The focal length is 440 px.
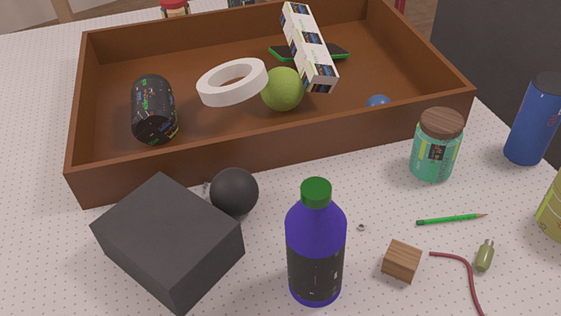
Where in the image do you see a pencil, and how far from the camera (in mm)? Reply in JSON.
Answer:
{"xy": [449, 219], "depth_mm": 580}

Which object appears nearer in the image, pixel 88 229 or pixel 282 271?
pixel 282 271

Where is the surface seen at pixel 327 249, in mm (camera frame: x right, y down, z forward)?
(45, 89, 429)

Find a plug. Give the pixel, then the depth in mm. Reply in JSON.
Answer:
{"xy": [484, 256], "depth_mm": 526}

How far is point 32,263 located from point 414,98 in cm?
57.1

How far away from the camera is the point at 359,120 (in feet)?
2.13

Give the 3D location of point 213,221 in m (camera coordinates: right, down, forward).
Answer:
(-0.079, 0.074, 0.524)

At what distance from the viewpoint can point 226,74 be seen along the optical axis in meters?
0.75

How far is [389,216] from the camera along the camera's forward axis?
596mm

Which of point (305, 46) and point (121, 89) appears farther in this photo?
point (121, 89)

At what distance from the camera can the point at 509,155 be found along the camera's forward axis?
651mm

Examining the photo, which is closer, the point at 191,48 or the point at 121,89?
the point at 121,89

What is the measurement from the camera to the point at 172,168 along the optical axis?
2.031 ft

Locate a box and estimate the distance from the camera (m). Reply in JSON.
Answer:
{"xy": [170, 241], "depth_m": 0.505}

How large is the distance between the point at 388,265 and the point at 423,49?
0.42 metres

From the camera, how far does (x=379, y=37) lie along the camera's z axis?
3.052 ft

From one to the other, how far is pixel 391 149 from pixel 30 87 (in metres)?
0.69

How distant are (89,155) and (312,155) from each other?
0.34m

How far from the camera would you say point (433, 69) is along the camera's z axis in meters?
0.76

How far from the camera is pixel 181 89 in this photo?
82.8 centimetres
